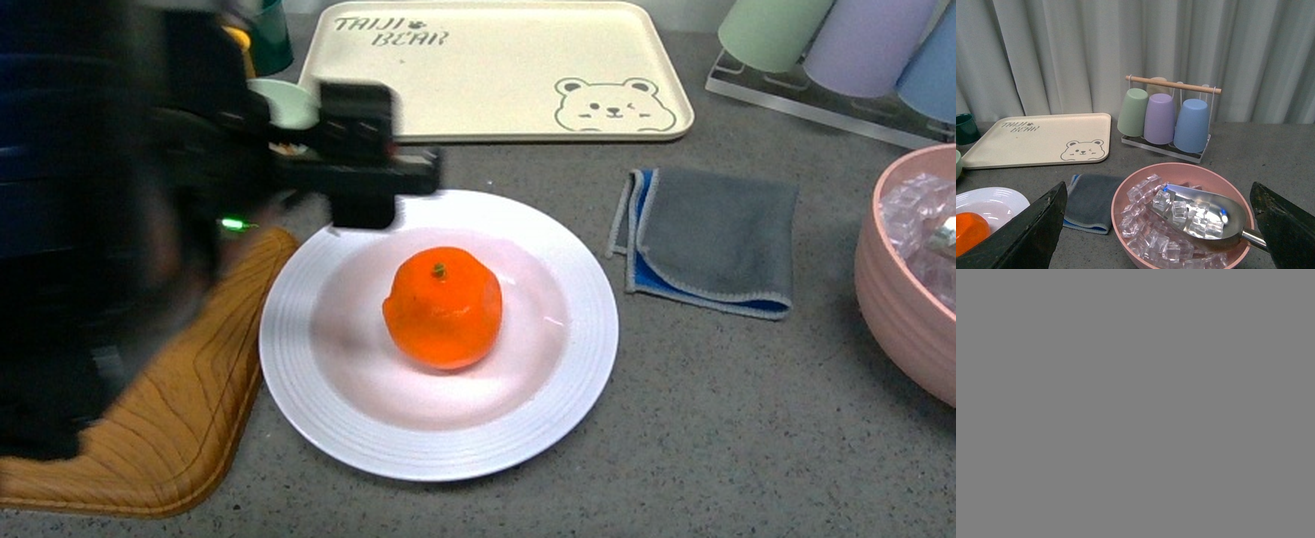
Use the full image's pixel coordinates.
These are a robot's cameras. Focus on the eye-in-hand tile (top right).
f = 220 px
- The orange located at 967,230 is on the left or the right of the end effector? Tell me briefly.
- Hmm, left.
- Robot, how far forward along the tool axis is the orange located at 967,230 from your fingertips? Tell me briefly.
- It's 5.7 inches.
- I'd like to know the vertical offset, gripper frame, from my fingers' line to the orange located at 967,230. Tell me briefly.
- Moving 8.8 inches down aligns it.
